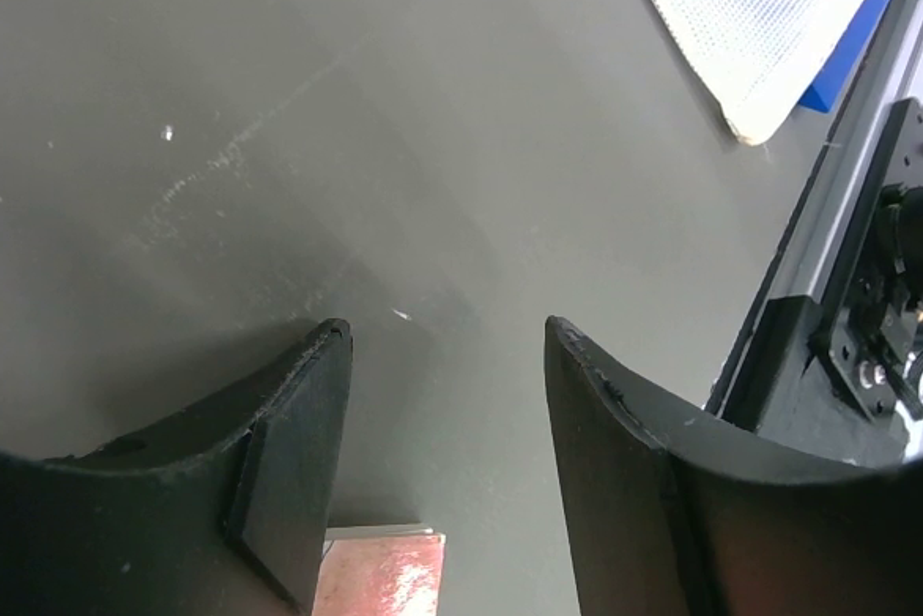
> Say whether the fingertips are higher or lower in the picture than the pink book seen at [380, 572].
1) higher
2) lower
1
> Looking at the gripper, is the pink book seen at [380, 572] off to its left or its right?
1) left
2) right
1
